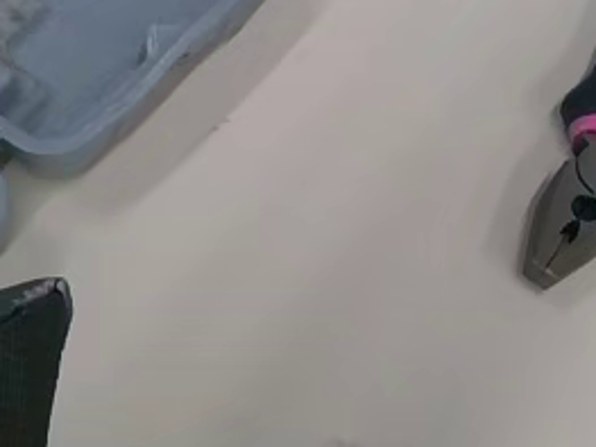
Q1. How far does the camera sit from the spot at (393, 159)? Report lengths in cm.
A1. I'd estimate 28.7 cm.

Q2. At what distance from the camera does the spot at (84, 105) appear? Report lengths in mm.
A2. Maybe 269 mm.

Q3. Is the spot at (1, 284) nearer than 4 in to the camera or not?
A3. no

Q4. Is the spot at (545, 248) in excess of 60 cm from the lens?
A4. no

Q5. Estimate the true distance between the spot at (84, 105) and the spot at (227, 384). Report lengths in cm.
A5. Around 9.4 cm, point to point.

